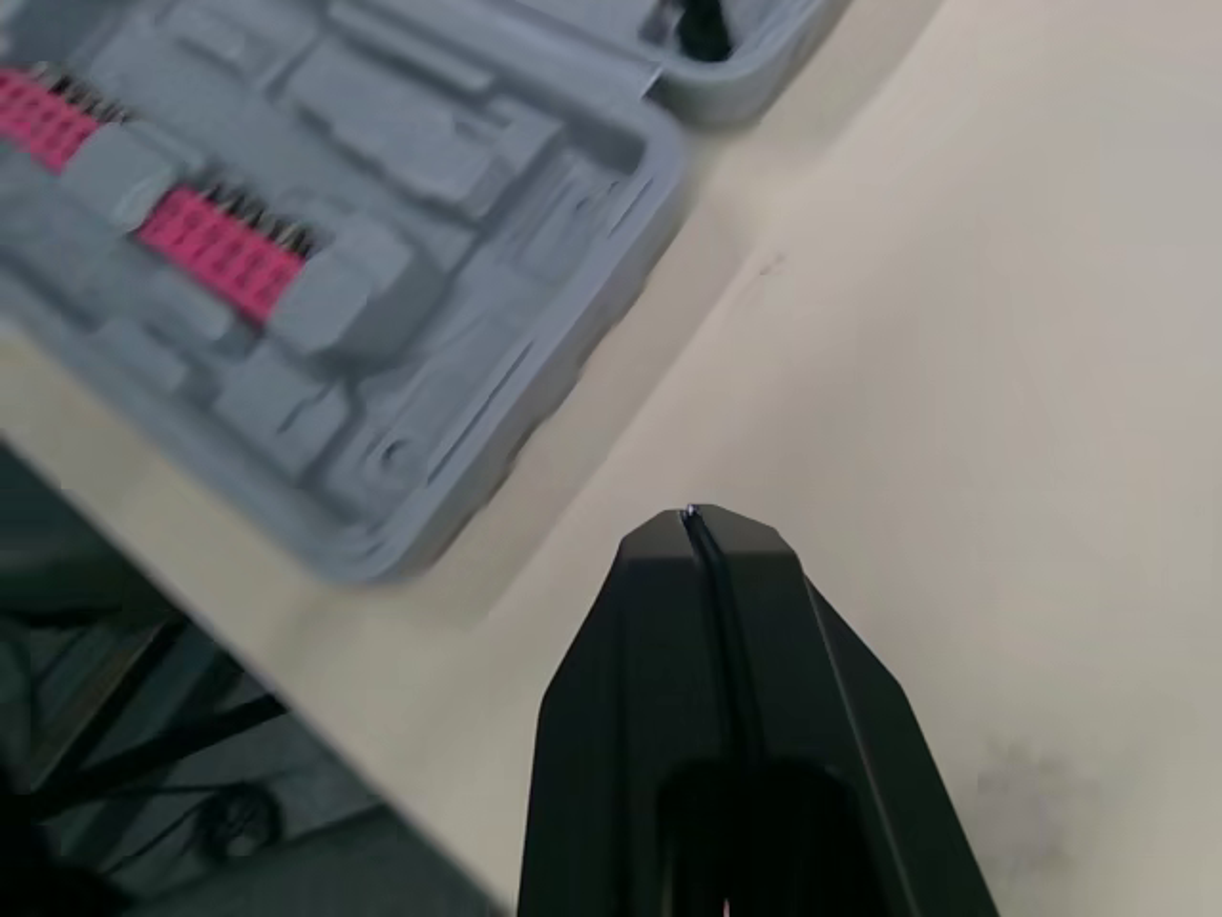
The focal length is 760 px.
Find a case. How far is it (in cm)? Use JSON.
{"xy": [337, 237], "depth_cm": 17.5}
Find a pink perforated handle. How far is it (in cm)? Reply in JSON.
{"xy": [41, 123], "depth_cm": 20.1}
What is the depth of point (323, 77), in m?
0.189
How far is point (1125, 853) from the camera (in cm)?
13.4
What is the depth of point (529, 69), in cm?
17.5
